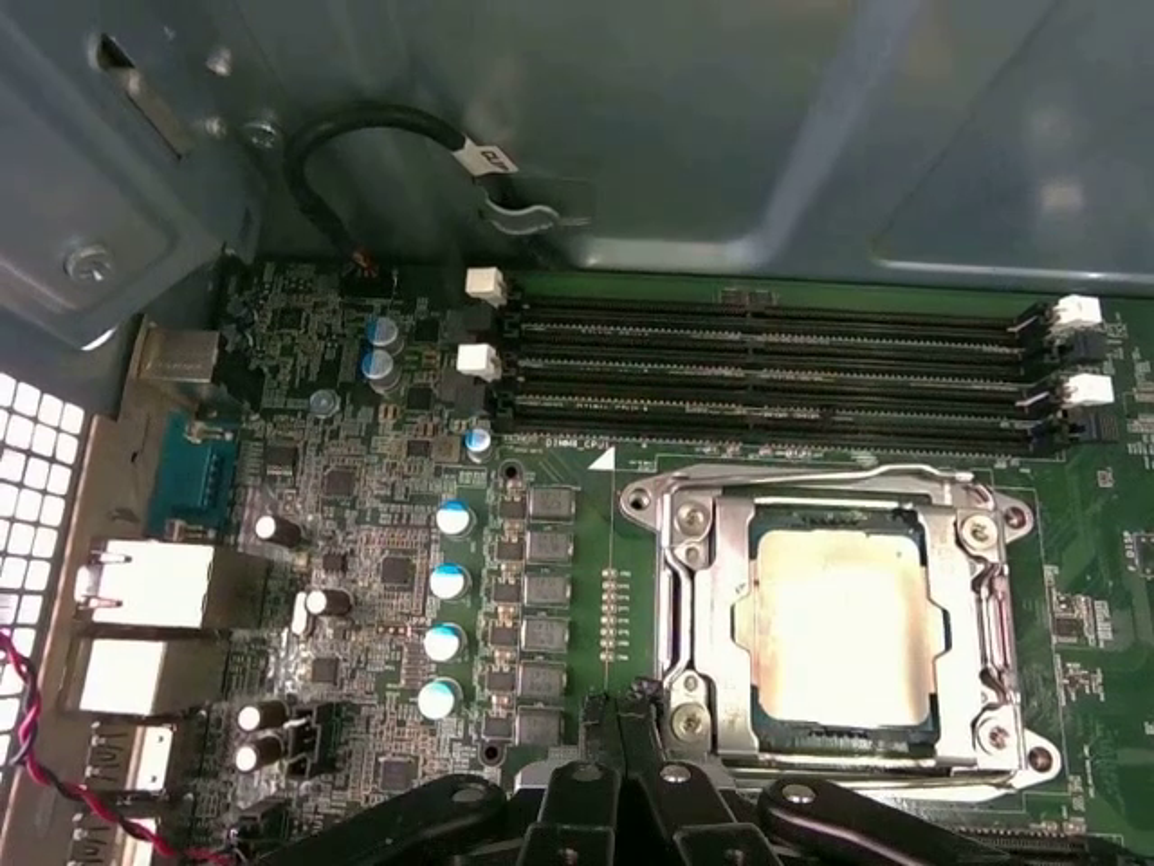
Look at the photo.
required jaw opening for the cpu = 5 cm
